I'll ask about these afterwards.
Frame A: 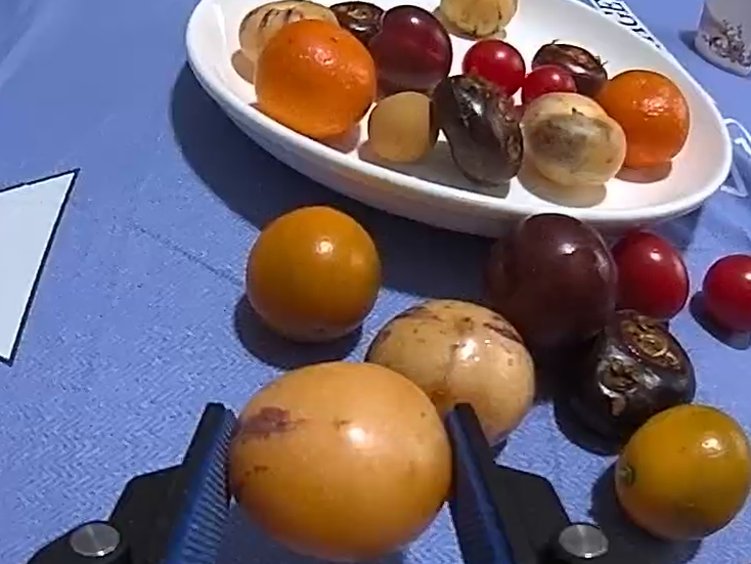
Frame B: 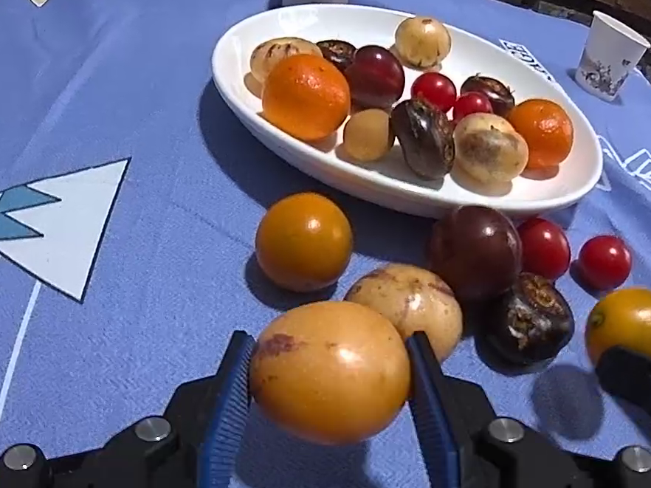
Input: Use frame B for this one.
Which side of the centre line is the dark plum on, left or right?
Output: Right.
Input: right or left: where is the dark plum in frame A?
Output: Right.
